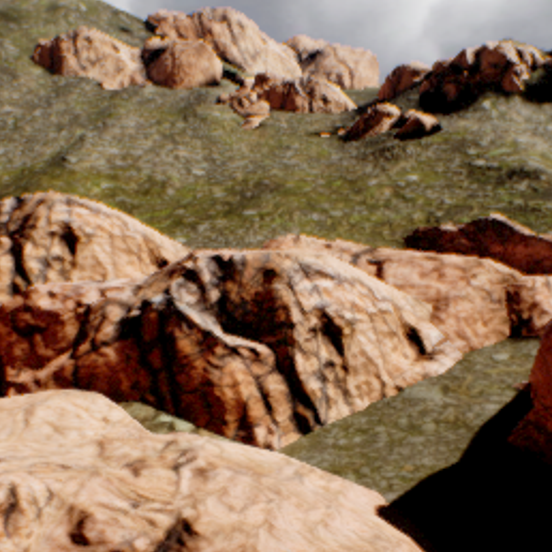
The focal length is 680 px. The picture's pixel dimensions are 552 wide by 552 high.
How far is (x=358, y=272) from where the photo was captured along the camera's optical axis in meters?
32.2

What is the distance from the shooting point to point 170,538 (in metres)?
16.2

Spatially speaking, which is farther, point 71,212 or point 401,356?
point 71,212

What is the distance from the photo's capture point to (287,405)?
85.5 ft

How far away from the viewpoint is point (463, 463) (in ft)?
73.9

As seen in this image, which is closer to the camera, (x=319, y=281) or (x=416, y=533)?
(x=416, y=533)

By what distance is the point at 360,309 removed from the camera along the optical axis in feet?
95.9

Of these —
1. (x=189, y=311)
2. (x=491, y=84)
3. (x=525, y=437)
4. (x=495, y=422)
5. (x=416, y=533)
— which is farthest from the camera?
(x=491, y=84)

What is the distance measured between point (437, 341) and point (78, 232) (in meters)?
19.8

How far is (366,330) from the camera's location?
2882cm

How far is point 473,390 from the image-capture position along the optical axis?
27.6 metres

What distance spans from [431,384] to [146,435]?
12.4 meters

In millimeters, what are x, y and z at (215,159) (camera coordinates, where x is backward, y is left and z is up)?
(-72311, 5892, 10833)

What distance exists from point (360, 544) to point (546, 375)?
26.4 feet

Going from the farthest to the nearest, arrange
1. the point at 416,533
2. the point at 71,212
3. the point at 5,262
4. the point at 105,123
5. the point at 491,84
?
1. the point at 105,123
2. the point at 491,84
3. the point at 71,212
4. the point at 5,262
5. the point at 416,533

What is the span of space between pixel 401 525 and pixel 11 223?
29310 millimetres

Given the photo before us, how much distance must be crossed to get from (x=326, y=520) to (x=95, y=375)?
13.0 metres

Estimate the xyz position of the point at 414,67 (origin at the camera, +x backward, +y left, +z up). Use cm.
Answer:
(-8594, -1618, 2320)

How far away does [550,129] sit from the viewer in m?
68.0

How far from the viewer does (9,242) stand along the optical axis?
3700cm

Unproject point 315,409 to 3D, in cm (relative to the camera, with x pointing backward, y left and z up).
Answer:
(-2621, -155, -524)

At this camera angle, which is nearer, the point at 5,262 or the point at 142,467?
the point at 142,467

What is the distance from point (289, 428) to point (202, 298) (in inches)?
261
